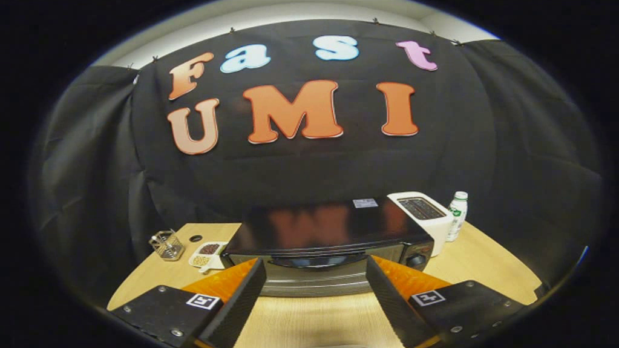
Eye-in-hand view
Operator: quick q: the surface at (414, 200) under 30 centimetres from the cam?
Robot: no
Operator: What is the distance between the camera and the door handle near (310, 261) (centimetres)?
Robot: The door handle near (310, 261) sits about 28.0 centimetres away.
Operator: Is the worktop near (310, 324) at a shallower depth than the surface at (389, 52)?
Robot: yes
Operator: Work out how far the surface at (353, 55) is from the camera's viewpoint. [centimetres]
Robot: About 64.7 centimetres.
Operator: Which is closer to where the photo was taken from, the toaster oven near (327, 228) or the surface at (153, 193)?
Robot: The toaster oven near (327, 228) sits closer.
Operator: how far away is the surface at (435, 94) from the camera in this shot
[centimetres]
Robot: That's 68.6 centimetres.
